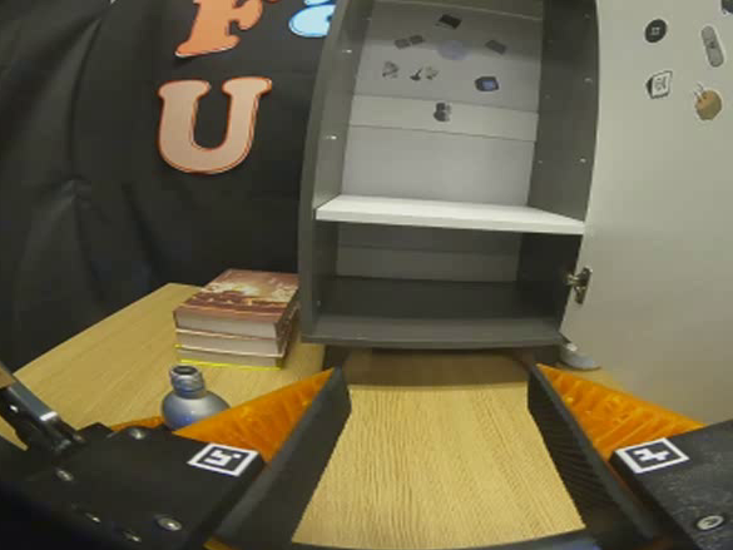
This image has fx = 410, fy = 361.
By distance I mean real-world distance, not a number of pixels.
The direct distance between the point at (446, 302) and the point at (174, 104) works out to 35.0 inches.
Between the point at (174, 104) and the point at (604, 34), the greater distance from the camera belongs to the point at (174, 104).
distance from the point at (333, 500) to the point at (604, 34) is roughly 29.7 inches
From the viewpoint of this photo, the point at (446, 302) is 29.4 inches away.
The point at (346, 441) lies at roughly 19.4 inches from the camera.
